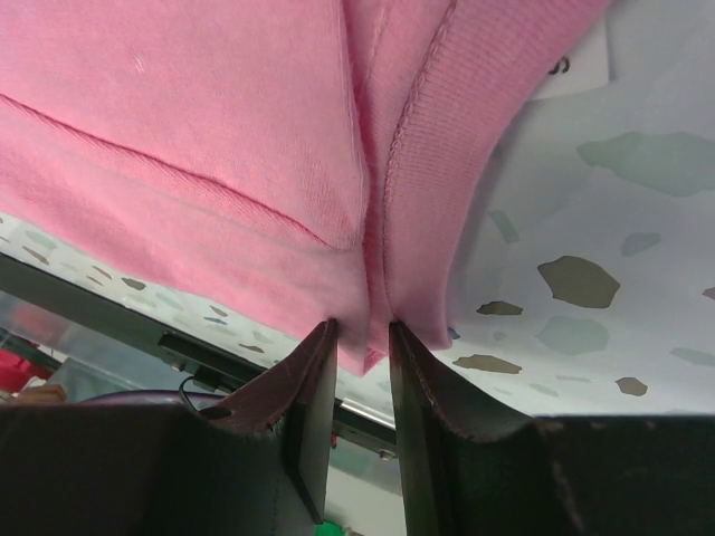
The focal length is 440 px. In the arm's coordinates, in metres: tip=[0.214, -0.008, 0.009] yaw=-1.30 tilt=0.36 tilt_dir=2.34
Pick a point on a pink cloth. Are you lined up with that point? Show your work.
Pink cloth: pixel (274, 159)
Going straight down, the gripper lands at: (362, 327)
Error right in the image ≈ -0.019 m
Error up in the image ≈ 0.071 m
Image right, in the arm's axes = (cos(yaw), sin(yaw)) = (cos(-1.30), sin(-1.30)) = (0.267, -0.964)
Image up, in the arm's axes = (-sin(yaw), cos(yaw)) = (0.964, 0.267)
Move = error right × image right + error up × image up = -0.019 × (0.267, -0.964) + 0.071 × (0.964, 0.267) = (0.063, 0.037) m
Target = tip + move = (0.214, -0.008) + (0.063, 0.037) = (0.277, 0.029) m
Length of the move = √(0.063² + 0.037²) = 0.073 m
Lined up (within 0.02 m)? 0.073 ≥ 0.02, so no
